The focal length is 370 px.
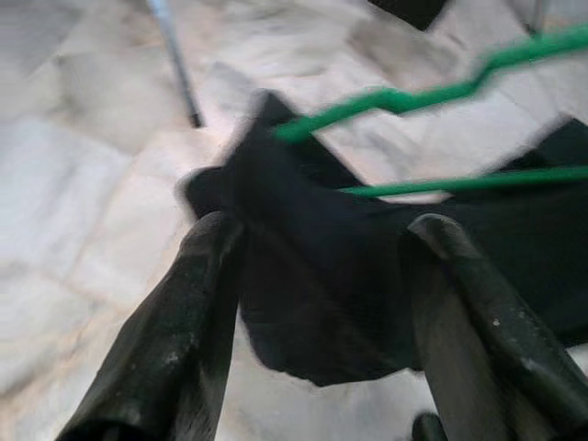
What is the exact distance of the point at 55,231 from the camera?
2.375 ft

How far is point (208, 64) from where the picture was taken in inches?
35.86

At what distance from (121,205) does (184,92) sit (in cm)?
27.6

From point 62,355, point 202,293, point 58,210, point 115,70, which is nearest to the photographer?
point 202,293

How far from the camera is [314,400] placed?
66.2cm

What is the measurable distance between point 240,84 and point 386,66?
40.2 cm

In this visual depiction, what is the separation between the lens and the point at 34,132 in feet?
2.619

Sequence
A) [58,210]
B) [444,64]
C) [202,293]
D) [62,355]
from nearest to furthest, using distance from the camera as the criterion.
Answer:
[202,293]
[62,355]
[58,210]
[444,64]

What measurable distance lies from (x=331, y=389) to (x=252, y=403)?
0.474 ft

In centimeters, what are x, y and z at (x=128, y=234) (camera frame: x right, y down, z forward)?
(-33.3, 2.3, 74.0)

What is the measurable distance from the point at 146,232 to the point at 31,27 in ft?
1.987

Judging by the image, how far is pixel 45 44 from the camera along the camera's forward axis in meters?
0.867

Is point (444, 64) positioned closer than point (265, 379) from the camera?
No

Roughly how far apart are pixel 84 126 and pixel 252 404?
684 millimetres

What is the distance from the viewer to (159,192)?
784 mm

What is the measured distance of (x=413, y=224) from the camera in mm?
91

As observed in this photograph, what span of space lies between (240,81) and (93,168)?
0.396m

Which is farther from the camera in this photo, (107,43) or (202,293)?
(107,43)

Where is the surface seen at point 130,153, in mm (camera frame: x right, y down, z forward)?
(-357, -152, 806)

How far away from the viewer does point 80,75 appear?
85.2 cm

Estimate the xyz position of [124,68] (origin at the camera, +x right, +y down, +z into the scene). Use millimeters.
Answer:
(-404, -370, 873)

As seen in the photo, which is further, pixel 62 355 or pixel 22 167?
pixel 22 167

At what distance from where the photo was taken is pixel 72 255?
0.708m
